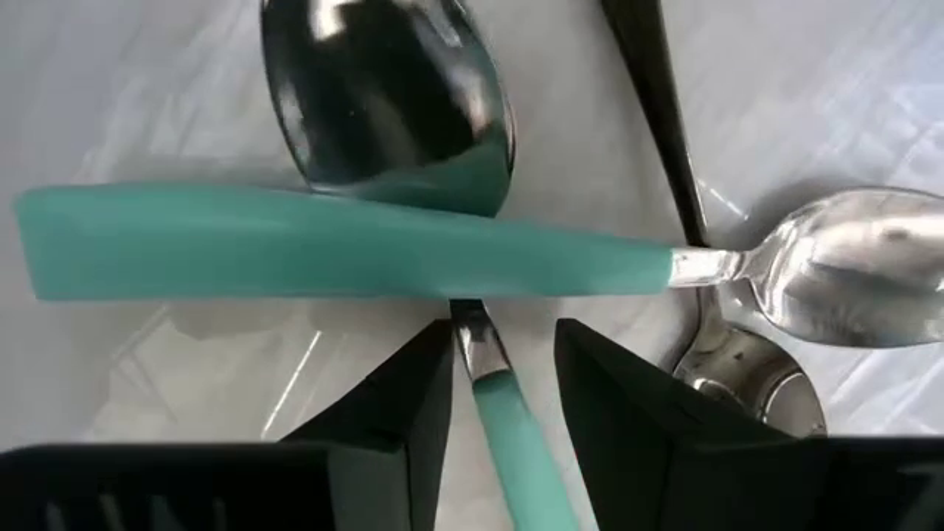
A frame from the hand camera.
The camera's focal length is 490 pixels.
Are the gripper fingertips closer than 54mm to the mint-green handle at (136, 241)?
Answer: no
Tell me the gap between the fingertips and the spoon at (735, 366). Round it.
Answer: about 5cm
